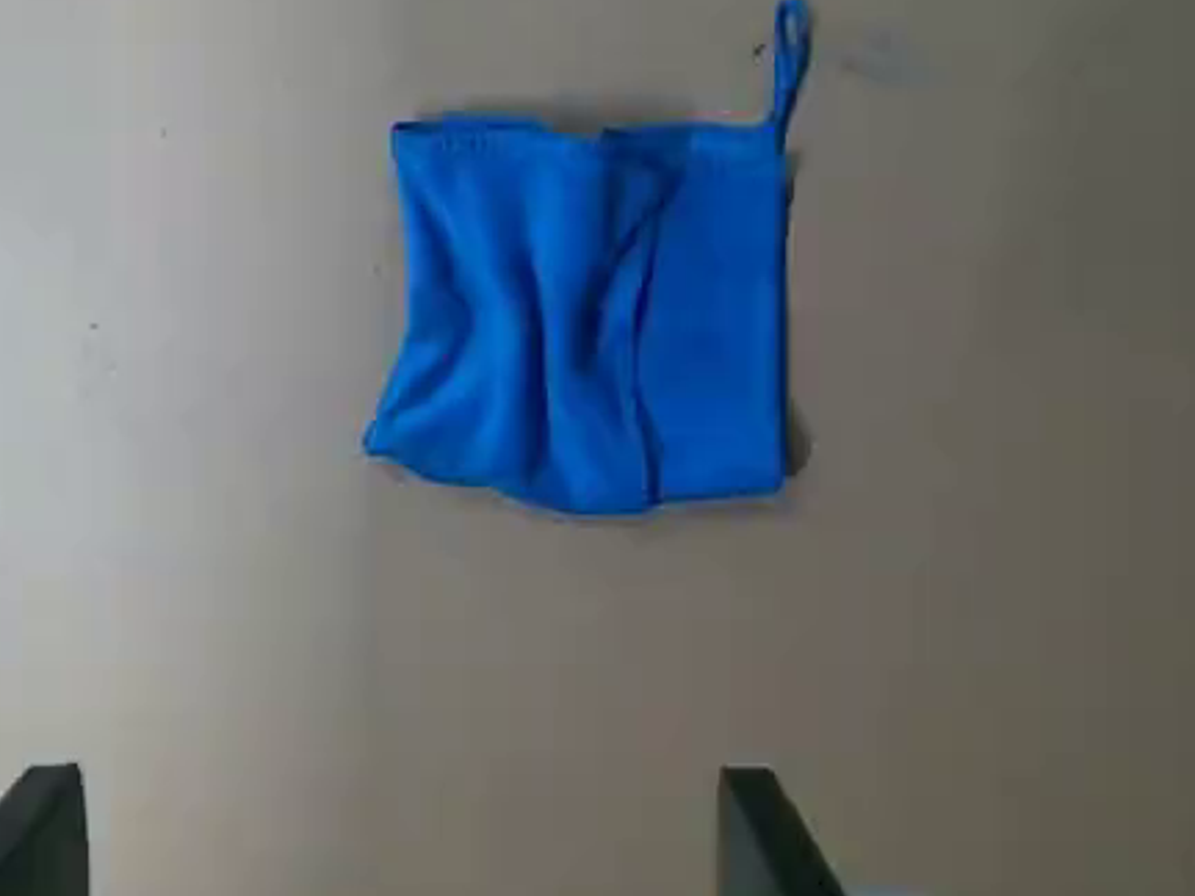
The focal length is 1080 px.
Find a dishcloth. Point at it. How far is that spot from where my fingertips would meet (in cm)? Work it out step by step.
Where the fingertips would meet: at (409, 778), depth ≈ 15.6 cm
Dishcloth: at (587, 308), depth ≈ 40.0 cm
Ahead = object depth - fingertip depth = 40.0 - 15.6 = 24.4 cm
Right of the fingertips ≈ 5.3 cm
Down from the fingertips ≈ -9.0 cm
Total distance = √(ahead² + right² + down²) = √(24.4² + 5.3² + (-9.0)²) = 26.5 cm
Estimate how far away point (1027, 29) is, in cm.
38.6
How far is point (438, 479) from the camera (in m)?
0.427
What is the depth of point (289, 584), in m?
0.451
